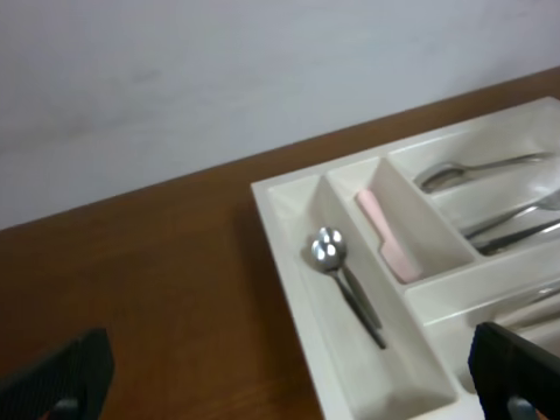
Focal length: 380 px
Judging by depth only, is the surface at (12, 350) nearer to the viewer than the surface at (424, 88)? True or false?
true
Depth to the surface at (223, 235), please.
approx. 50.1 cm
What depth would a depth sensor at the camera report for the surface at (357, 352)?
approx. 33.7 cm
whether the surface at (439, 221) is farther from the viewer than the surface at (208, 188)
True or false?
false
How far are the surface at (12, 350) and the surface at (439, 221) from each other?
approx. 47.9 cm
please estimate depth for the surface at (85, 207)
approx. 61.9 cm
